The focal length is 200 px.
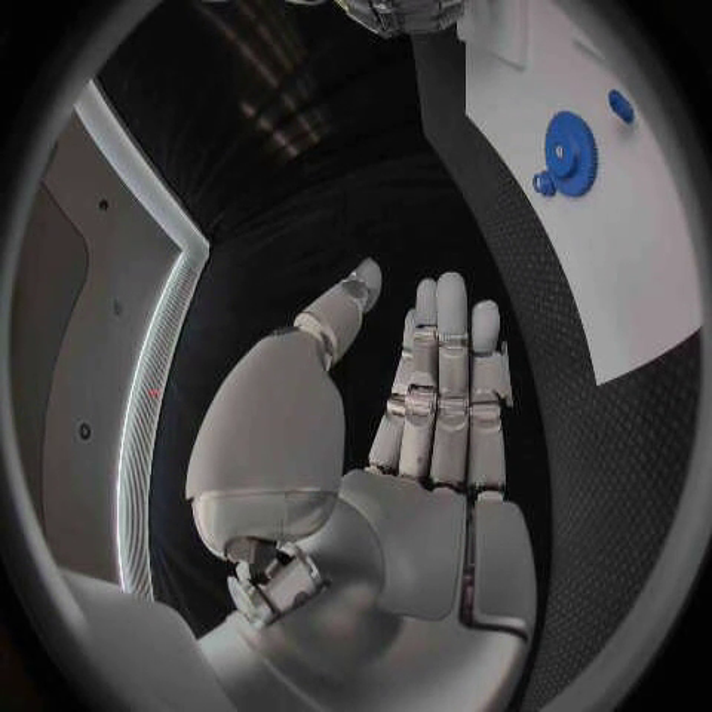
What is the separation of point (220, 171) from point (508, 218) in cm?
144.2

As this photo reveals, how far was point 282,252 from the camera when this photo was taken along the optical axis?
3.184 feet

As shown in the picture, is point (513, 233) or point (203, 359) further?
point (203, 359)

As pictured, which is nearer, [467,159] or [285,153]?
[467,159]

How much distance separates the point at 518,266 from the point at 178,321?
5.517 feet

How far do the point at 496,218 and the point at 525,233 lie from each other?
7.0 centimetres

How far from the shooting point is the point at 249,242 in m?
1.103

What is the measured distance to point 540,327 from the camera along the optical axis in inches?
7.73

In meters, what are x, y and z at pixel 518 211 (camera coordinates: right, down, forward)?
(0.198, -0.146, 0.182)

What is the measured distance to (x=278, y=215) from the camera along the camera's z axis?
1.097m

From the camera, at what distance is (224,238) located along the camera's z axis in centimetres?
124.5

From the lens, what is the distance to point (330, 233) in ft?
2.991

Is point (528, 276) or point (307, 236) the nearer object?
point (528, 276)

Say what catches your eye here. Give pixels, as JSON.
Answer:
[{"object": "gear", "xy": [565, 146]}]

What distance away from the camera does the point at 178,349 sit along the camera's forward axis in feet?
3.425

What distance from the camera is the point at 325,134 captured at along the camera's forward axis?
879 mm

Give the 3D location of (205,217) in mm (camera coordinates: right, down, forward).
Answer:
(-1088, -795, 1063)

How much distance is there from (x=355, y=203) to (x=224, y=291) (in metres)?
0.847
